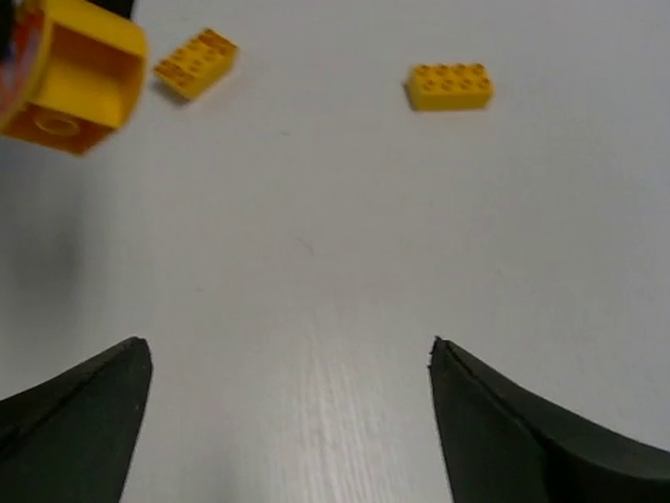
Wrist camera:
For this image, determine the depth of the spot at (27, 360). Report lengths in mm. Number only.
311
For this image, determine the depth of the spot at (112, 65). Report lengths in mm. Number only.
182
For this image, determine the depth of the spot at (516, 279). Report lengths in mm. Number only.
399
